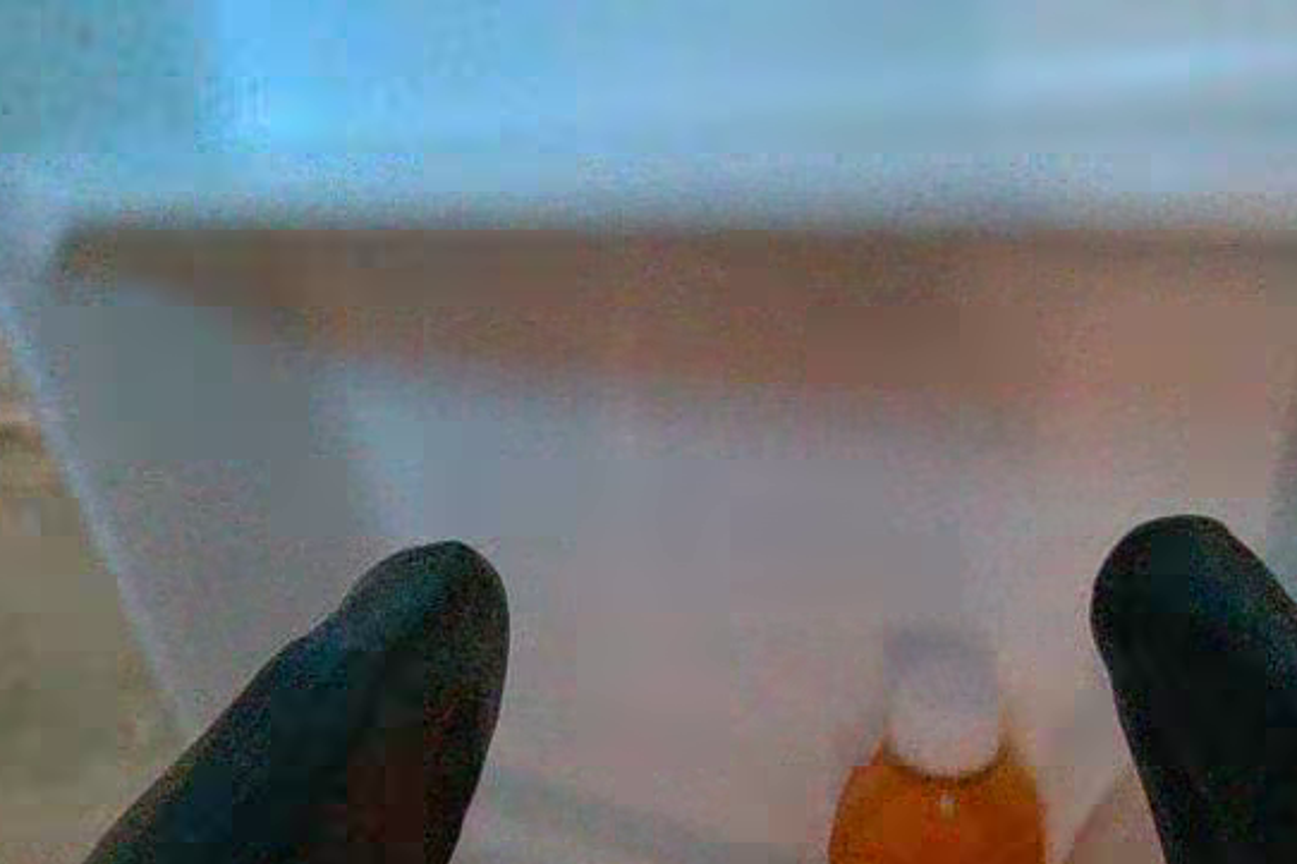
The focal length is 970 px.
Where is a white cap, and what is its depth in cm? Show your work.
Location: (946, 695)
Opposite edges: (945, 635), (945, 776)
Size in pixels = 776 − 635 = 141 px
Actual size ≈ 3.6 cm
Distance from the camera = focal length × actual size ÷ size in pixels = 970 × 3.6 ÷ 141 = 24.8 cm
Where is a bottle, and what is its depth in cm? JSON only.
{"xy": [939, 819], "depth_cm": 22.8}
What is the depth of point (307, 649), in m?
0.08
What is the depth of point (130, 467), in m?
0.27
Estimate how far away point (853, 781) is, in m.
0.25
